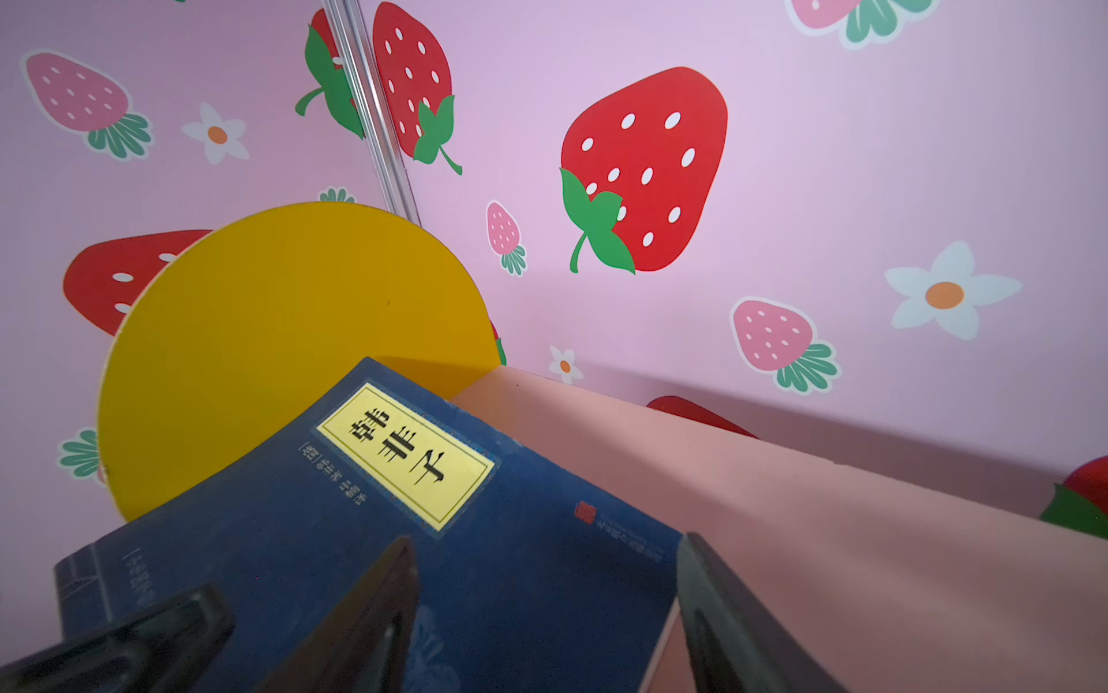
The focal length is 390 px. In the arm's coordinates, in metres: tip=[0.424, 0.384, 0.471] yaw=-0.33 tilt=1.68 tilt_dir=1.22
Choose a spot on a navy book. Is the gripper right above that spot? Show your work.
Navy book: at (548, 569)
Going straight down, the gripper lands at: (565, 665)
Offset right in the picture ≈ -0.003 m
Offset up in the picture ≈ 0.025 m
Picture right, in the arm's axes = (cos(yaw), sin(yaw)) = (cos(-0.33), sin(-0.33)) = (0.946, -0.324)
Picture up, in the arm's axes = (-sin(yaw), cos(yaw)) = (0.324, 0.946)
Move = offset right · picture right + offset up · picture up = -0.003 · (0.946, -0.324) + 0.025 · (0.324, 0.946) = (0.005, 0.025) m
Goal = tip + move = (0.424, 0.384) + (0.005, 0.025) = (0.429, 0.409) m
Length of the move = √(0.005² + 0.025²) = 0.025 m
Lined up (within 0.02 m)? 0.025 ≥ 0.02, so no
